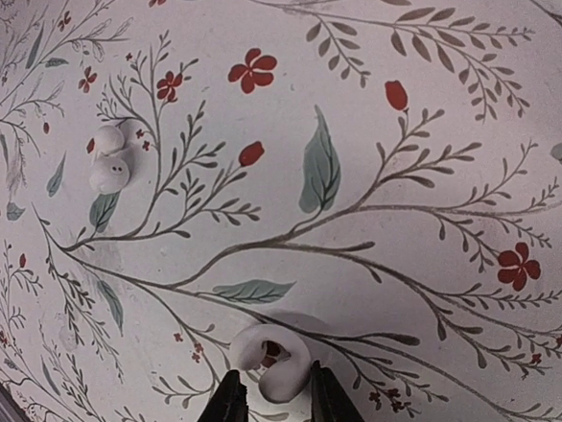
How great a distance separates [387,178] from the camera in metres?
0.090

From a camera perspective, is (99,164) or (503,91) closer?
(503,91)

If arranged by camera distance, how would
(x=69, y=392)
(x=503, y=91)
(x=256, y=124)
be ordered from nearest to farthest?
(x=503, y=91), (x=256, y=124), (x=69, y=392)

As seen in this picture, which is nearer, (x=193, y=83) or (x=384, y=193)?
(x=384, y=193)

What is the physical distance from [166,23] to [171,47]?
14mm

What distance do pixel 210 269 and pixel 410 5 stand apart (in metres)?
0.111

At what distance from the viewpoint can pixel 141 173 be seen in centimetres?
12.0

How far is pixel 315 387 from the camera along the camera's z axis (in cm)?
8.2

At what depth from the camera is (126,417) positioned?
13.1 centimetres

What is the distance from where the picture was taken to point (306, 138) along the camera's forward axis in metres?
0.098

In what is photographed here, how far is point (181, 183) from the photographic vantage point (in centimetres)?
11.4

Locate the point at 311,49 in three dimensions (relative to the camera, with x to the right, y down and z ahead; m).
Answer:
(0.010, -0.052, 0.097)

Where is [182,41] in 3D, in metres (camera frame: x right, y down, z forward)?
(-0.039, -0.067, 0.114)

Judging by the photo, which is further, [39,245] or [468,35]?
[39,245]

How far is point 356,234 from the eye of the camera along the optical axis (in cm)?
9.4

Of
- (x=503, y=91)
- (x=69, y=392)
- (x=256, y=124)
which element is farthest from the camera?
(x=69, y=392)

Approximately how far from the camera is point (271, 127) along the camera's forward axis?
10.2 cm

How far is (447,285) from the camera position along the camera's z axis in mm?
85

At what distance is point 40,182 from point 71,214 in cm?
3.8

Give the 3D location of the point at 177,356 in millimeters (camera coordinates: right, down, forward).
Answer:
(-41, 58, 117)

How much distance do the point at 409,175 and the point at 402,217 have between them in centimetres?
1.2

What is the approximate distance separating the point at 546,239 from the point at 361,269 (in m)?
0.058

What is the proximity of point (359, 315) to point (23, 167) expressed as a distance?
0.659 ft
